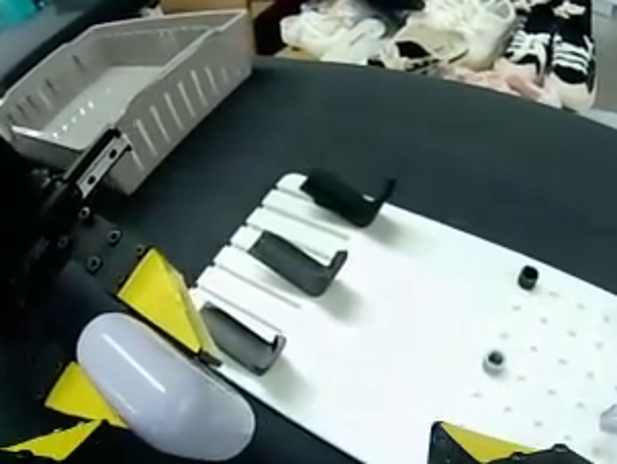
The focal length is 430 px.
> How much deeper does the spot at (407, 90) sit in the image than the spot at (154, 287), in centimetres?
27.5
